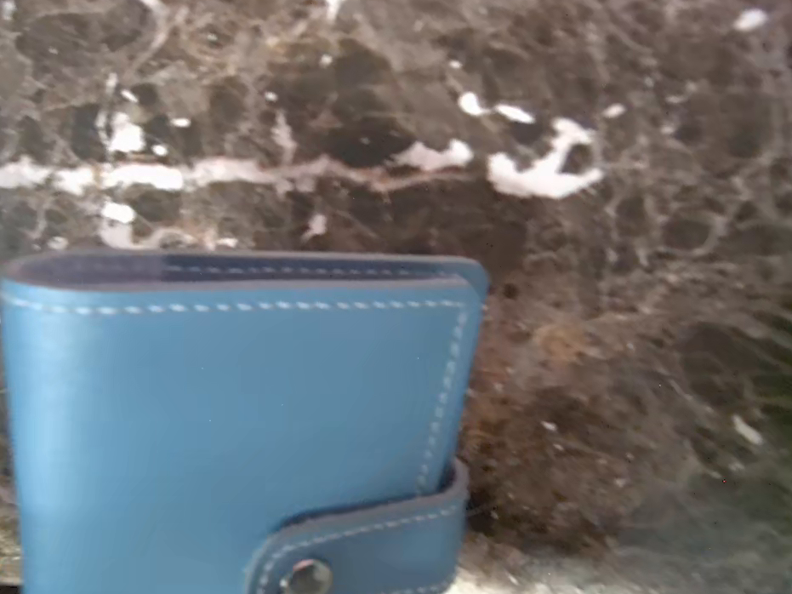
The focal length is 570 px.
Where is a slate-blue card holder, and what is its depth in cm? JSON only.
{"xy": [210, 414], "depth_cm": 8.7}
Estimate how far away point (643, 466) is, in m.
0.116
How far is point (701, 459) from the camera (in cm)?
11.2
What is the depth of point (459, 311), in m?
0.093
